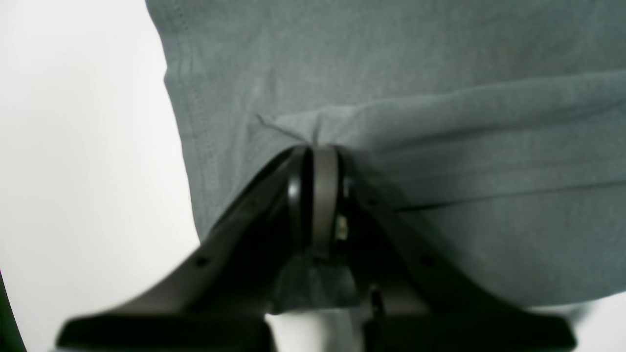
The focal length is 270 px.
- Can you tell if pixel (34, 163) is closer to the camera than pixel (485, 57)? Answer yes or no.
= no
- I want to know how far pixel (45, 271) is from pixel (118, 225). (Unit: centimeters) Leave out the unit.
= 7.7
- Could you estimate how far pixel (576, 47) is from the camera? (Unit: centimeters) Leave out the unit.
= 11.2
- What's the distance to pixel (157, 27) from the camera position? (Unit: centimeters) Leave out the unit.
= 14.2
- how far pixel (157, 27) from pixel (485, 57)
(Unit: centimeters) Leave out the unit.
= 16.6
